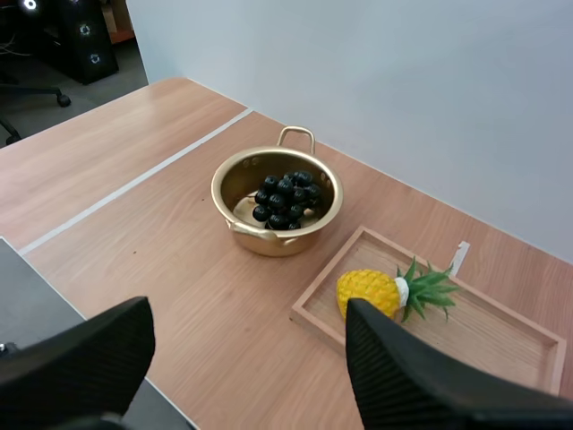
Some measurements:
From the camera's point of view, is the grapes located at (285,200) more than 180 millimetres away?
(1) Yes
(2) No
(1)
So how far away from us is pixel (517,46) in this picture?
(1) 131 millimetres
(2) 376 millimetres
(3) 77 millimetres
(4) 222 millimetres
(2)
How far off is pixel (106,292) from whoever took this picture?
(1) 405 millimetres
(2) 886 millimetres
(1)
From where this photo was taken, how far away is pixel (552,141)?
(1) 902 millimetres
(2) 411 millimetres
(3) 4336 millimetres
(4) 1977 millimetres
(2)
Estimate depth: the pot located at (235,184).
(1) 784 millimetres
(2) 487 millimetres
(2)
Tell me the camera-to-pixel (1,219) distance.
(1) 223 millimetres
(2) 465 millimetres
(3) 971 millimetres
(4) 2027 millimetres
(2)
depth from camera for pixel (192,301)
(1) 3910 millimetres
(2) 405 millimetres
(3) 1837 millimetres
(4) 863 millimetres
(2)
